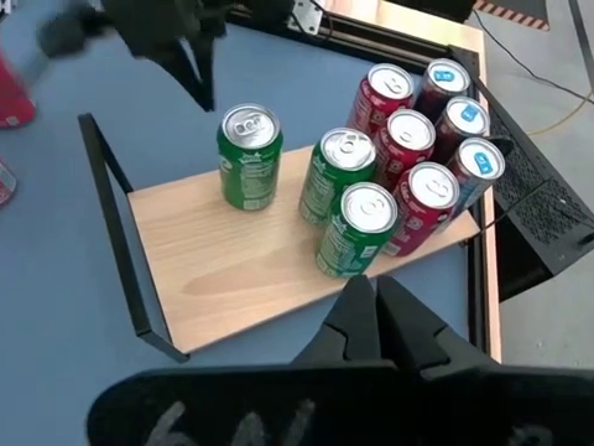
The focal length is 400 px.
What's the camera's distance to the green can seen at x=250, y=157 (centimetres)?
39.1 cm.
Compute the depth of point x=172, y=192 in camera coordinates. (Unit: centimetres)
Roughly 48.7 cm from the viewpoint.
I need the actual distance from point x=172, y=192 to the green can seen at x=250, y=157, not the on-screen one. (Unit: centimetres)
About 14.2 cm.
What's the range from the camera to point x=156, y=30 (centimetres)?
26.9 cm or so.
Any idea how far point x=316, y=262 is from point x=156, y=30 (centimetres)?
It comes to 28.7 cm.
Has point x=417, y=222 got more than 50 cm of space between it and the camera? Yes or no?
No.
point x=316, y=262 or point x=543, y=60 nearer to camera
Closer: point x=316, y=262
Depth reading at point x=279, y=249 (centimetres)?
I'd estimate 47.1 cm.
